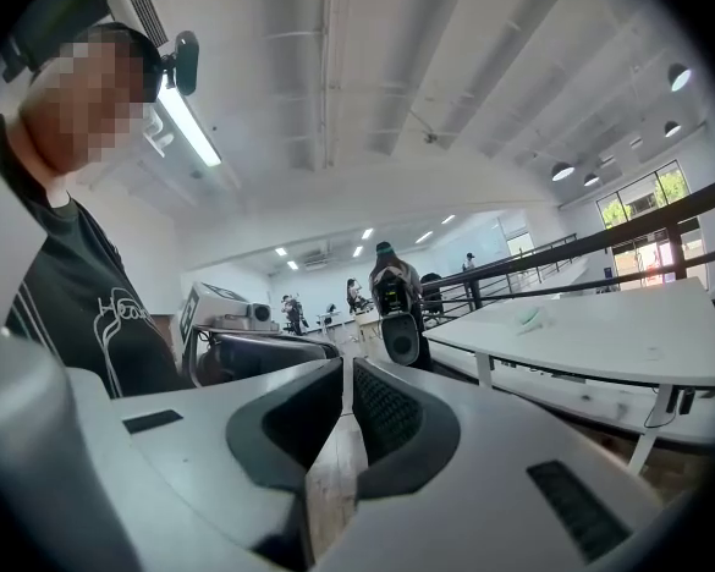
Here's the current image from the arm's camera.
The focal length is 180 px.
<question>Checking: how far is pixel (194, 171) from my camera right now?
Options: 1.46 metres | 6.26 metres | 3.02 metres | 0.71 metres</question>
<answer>1.46 metres</answer>
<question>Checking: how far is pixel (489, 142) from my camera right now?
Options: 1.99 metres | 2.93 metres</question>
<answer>2.93 metres</answer>
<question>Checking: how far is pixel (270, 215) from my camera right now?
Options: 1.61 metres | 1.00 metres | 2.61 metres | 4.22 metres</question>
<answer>2.61 metres</answer>
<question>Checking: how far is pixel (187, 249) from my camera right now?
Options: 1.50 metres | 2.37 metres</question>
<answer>2.37 metres</answer>
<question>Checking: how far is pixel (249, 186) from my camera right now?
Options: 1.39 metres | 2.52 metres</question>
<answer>2.52 metres</answer>
